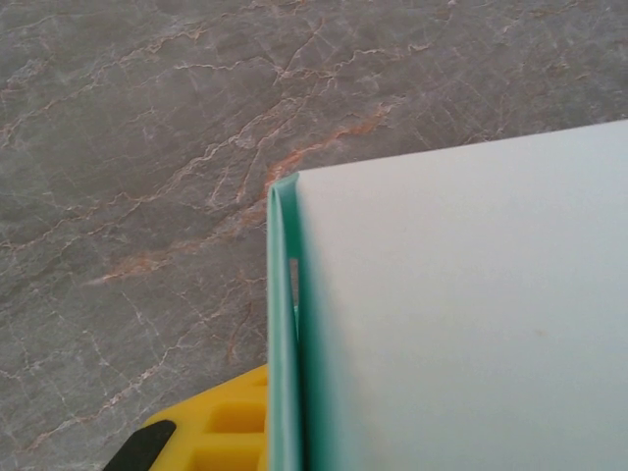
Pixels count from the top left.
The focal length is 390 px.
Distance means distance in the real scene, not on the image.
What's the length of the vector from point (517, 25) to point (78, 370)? 31.7 centimeters.
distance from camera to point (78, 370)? 17.0 centimeters.
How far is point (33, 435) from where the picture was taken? 16.3 centimeters.
